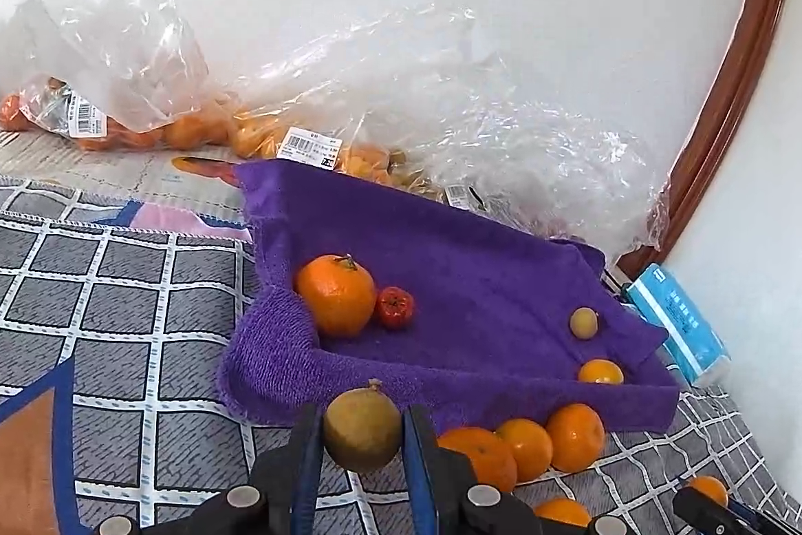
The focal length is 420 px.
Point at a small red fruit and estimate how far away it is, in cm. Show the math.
Position in the image: (394, 308)
Edge pixels: (395, 286), (395, 329)
Apparent size = 329 − 286 = 43 px
Real size ≈ 2.4 cm
Depth = focal length × real size / apparent size = 420 × 2.4 / 43 = 23.4 cm
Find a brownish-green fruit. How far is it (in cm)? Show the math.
Position in the image: (362, 431)
Edge pixels: (338, 395), (386, 465)
Apparent size = √((386 − 338)² + (465 − 395)²) = 85 px
Real size ≈ 2.3 cm
Depth = focal length × real size / apparent size = 420 × 2.3 / 85 = 11.4 cm
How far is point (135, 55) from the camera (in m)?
0.21
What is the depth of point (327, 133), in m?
0.38
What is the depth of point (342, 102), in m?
0.38
